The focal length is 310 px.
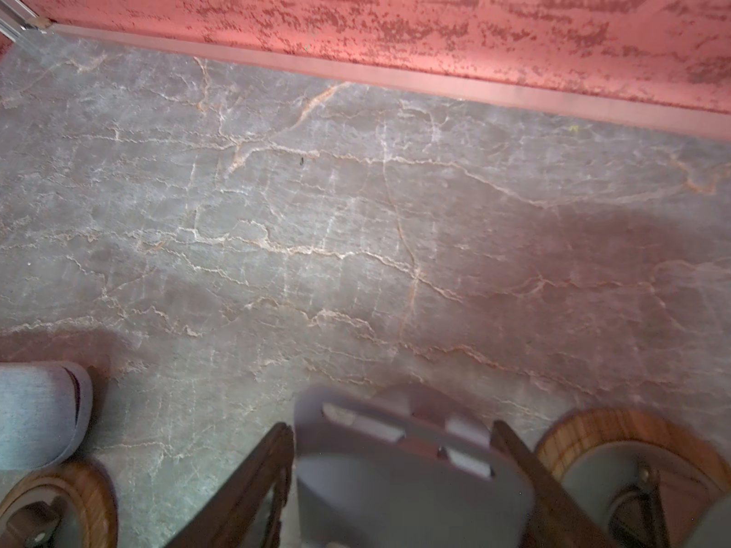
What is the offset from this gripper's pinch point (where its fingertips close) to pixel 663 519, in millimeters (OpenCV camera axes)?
(104, 36, 12)

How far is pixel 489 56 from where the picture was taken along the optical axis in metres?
0.21

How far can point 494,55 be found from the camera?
20.6cm

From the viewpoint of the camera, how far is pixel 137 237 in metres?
0.25

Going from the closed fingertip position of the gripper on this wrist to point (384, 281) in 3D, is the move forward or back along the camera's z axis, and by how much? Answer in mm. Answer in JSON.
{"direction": "forward", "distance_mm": 95}

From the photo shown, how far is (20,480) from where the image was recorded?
0.699 feet

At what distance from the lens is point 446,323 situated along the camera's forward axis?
17.4 centimetres

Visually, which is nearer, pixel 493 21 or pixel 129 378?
pixel 493 21

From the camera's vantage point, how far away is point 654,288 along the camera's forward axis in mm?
151

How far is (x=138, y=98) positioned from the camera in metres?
0.30

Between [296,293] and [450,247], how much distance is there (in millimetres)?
102

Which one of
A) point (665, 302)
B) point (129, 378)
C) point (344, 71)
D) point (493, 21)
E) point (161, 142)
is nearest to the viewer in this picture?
point (665, 302)

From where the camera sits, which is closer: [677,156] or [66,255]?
[677,156]

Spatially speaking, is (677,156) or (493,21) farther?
(493,21)

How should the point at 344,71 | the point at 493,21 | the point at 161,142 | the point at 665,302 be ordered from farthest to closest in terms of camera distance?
1. the point at 161,142
2. the point at 344,71
3. the point at 493,21
4. the point at 665,302

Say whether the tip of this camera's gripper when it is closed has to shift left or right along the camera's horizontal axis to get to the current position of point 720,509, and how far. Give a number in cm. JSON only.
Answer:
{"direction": "right", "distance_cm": 6.8}

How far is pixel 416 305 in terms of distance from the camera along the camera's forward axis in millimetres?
181

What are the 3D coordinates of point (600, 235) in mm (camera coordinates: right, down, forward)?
(132, -20, 164)

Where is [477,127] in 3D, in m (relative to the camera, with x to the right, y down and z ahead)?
(0.076, -0.093, 0.201)

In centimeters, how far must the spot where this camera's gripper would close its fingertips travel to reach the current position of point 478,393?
8.6

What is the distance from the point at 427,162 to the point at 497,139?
0.155 feet

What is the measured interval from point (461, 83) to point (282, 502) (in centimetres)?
24.9

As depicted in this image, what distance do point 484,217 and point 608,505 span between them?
14.1 cm

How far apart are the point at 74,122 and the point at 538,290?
16.92 inches

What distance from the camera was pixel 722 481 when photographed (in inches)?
4.73

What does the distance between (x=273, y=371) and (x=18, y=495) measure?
17.0 centimetres

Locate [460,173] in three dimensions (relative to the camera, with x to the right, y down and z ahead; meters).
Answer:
(0.062, -0.061, 0.196)
